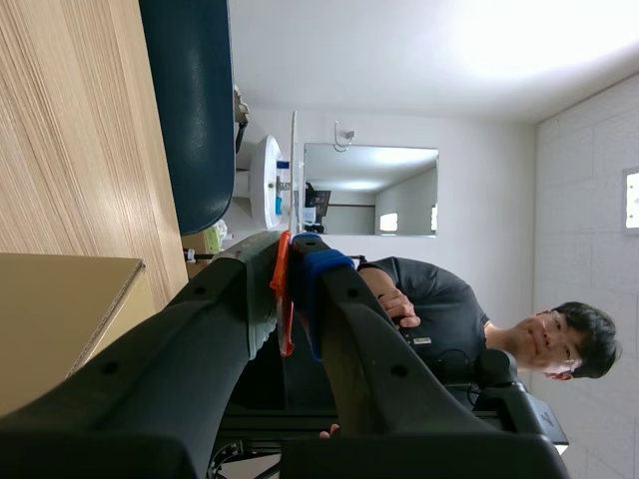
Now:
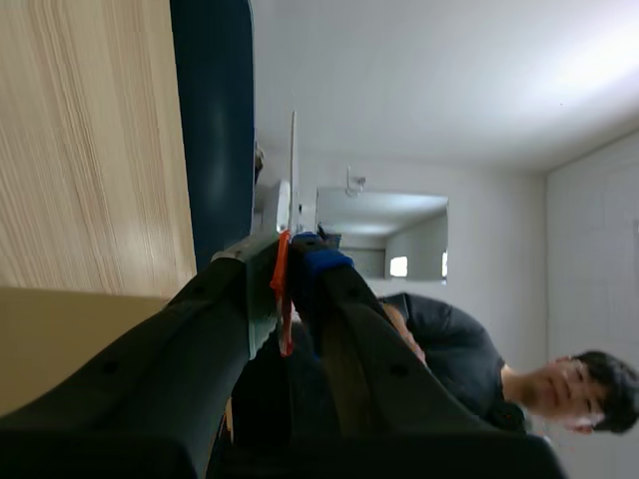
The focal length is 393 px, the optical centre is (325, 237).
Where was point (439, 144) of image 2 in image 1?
[429, 94]
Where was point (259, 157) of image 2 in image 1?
[243, 112]
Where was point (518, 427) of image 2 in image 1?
[505, 374]
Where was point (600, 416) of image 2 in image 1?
[578, 362]
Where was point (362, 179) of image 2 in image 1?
[351, 133]
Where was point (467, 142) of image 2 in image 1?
[458, 92]
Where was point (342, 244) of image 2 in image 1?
[331, 201]
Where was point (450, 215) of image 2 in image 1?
[440, 168]
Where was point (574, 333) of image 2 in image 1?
[559, 283]
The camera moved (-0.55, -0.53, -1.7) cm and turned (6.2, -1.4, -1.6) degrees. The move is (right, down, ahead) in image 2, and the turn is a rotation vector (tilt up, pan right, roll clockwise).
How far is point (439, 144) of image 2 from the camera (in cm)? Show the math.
Same point in image 1: (429, 94)
Lens distortion: small
Corrected for the turn = (429, 94) rotated by (-6.2, 1.4, 1.6) degrees = (439, 143)
Disparity in y = 143 − 144 = -1 px, too small to triangulate
Depth by eye ≈ 233.0 cm
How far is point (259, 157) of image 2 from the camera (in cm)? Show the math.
Same point in image 1: (243, 112)
Lens distortion: small
Corrected for the turn = (243, 112) rotated by (-6.2, 1.4, 1.6) degrees = (258, 156)
Disparity in x = 258 − 259 = -1 px, too small to triangulate
Depth by eye ≈ 225.6 cm
